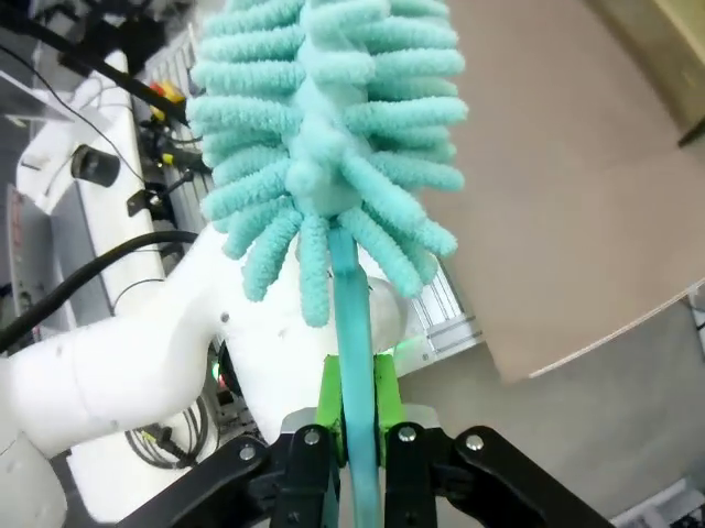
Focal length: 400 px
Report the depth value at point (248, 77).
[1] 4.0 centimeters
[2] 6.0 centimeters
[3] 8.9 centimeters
3
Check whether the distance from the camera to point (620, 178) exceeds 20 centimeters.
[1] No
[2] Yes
2
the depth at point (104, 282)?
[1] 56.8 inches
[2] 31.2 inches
2
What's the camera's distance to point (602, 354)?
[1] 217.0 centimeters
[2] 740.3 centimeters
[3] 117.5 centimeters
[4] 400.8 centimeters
3
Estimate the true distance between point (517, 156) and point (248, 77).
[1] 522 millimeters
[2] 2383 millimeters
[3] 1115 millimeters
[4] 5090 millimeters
1
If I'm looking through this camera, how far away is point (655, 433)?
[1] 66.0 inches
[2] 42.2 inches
2
